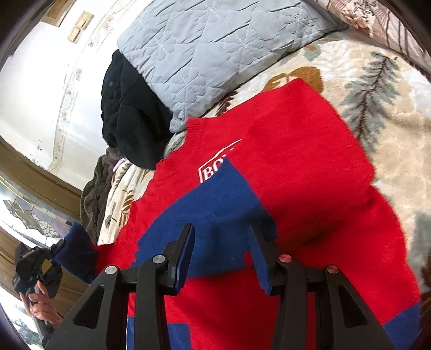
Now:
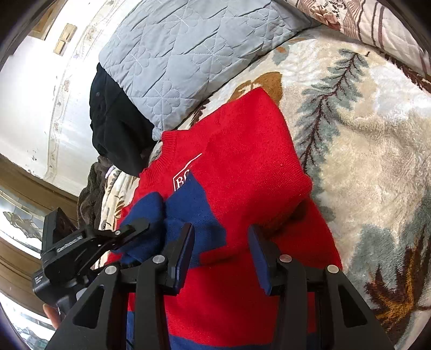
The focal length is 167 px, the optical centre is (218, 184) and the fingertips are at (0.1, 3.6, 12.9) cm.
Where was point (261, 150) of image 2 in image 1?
[315, 138]
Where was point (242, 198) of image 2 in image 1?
[296, 186]
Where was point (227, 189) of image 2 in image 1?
[277, 177]
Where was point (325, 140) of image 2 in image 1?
[372, 132]
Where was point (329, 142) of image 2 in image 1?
[376, 133]
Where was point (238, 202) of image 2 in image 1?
[291, 191]
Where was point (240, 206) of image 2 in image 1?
[294, 195]
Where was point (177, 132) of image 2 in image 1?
[204, 119]
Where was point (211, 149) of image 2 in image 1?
[255, 134]
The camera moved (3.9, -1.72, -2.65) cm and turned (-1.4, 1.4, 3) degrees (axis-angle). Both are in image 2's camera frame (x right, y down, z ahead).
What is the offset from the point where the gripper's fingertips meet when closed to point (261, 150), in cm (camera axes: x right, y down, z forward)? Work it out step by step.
Match in image 1: (315, 138)
Lens distortion: too large to triangulate
Depth by eye ~ 13.7 cm
Right of the camera ~ 3.7 cm
Down from the camera ~ -2.9 cm
From the fingertips = (right, down, depth) - fingertips = (3.7, -2.9, 13.7) - (0.1, 3.6, 12.9) = (3.6, -6.5, 0.8) cm
Between the fingers? no
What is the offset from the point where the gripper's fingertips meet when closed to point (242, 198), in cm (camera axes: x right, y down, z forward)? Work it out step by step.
Match in image 1: (296, 186)
Lens distortion: too large to triangulate
Depth by eye ~ 13.5 cm
Right of the camera = (x - centre x) * depth / focal length = (242 - 218) * 13.5 / 167 = 1.9 cm
Down from the camera = (y - centre y) * depth / focal length = (198 - 184) * 13.5 / 167 = 1.1 cm
From the fingertips = (right, down, depth) - fingertips = (1.9, 1.1, 13.5) - (0.1, 3.6, 12.9) = (1.8, -2.5, 0.6) cm
Between the fingers? no
